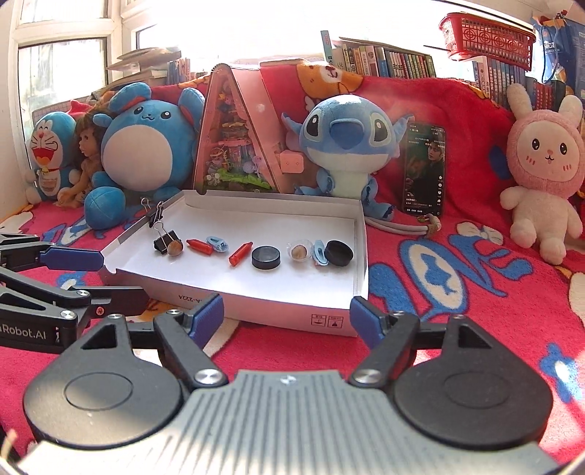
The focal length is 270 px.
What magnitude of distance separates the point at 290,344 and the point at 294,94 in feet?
1.40

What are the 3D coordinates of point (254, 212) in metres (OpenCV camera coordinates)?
(-0.056, -0.033, 0.433)

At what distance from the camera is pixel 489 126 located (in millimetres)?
369

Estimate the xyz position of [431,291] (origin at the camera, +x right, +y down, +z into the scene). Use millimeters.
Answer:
(155, 64, 265)

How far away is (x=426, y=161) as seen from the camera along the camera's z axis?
41.9 centimetres

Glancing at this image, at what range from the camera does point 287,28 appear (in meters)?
0.58

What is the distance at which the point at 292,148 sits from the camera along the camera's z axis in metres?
0.45

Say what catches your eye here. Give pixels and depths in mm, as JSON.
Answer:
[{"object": "black binder clip", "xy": [163, 239], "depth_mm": 336}, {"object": "shallow white box", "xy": [277, 303], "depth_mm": 219}]

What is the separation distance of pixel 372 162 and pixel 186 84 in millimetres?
385

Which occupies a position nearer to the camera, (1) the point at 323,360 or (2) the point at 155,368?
(2) the point at 155,368

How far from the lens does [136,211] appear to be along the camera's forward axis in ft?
1.48

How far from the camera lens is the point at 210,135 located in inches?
16.80

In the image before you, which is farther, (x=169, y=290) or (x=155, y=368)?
(x=169, y=290)

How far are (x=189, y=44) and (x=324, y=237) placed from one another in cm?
76.1

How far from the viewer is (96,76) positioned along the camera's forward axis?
65.2 centimetres

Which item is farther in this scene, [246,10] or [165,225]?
[246,10]

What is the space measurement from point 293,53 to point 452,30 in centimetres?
41.2

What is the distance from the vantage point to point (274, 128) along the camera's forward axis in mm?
451
